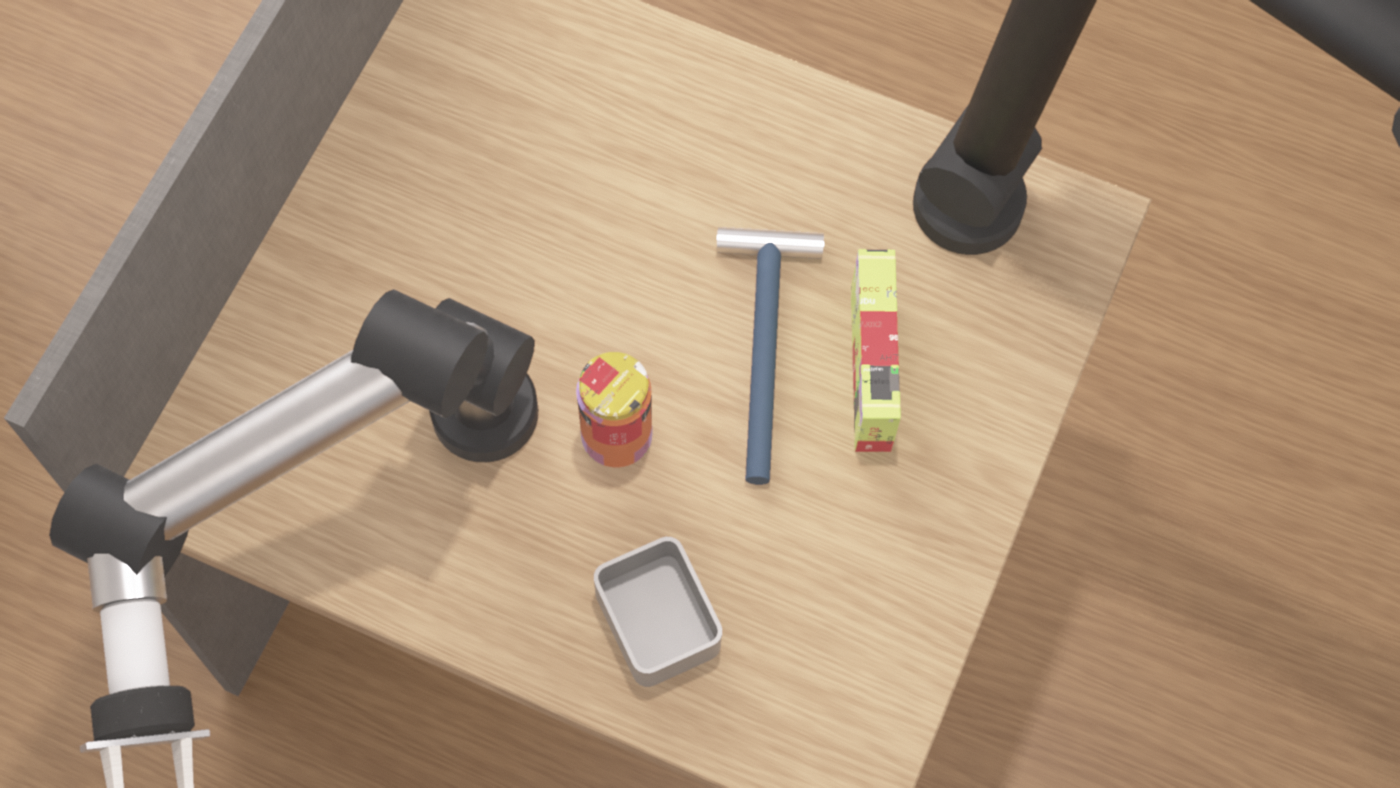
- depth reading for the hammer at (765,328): 6.8 feet.
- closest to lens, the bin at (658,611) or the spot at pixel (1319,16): The spot at pixel (1319,16).
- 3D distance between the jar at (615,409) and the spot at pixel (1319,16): 2.4 feet.
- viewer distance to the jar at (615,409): 6.3 feet.
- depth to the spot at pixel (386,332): 5.7 feet.
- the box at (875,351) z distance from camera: 6.6 feet.
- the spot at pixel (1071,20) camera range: 5.7 feet.
